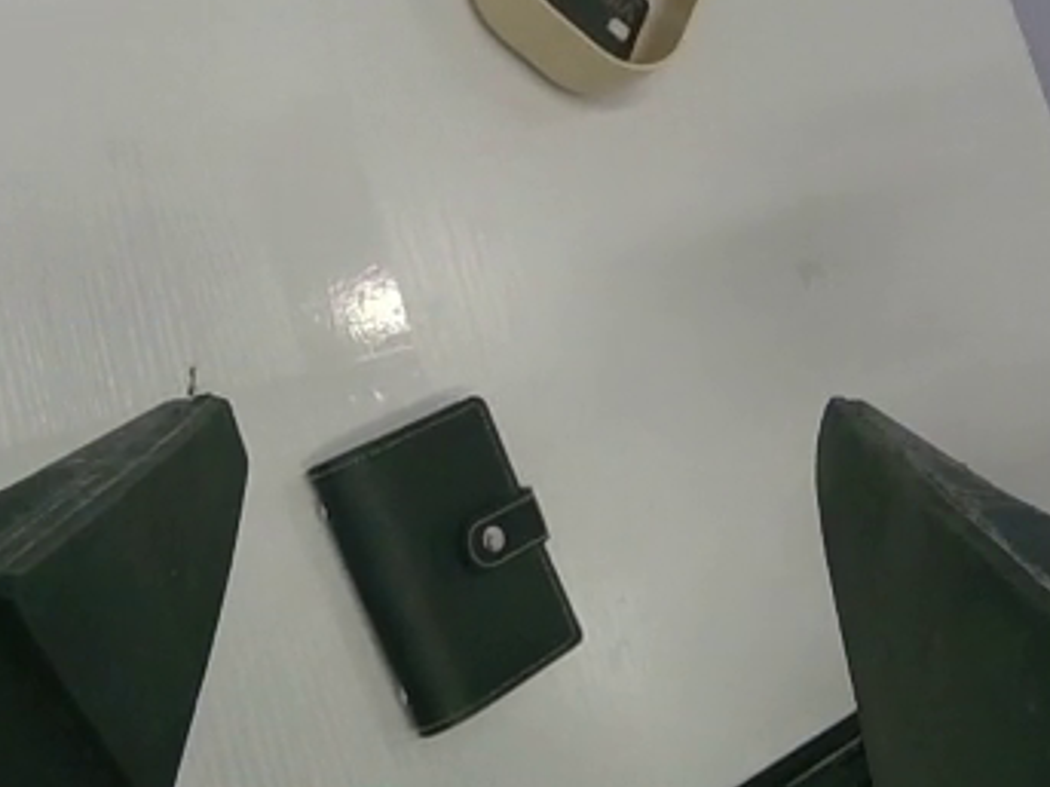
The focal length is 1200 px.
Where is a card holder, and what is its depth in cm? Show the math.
Position in the image: (439, 531)
Endpoints: (396, 429), (509, 690)
Size in pixels = √((509 − 396)² + (690 − 429)²) = 284 px
Actual size ≈ 10.5 cm
Distance = focal length × actual size ÷ size in pixels = 1200 × 10.5 ÷ 284 = 44.4 cm
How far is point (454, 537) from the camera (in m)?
0.442
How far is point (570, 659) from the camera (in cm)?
47.6
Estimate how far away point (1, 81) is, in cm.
40.8
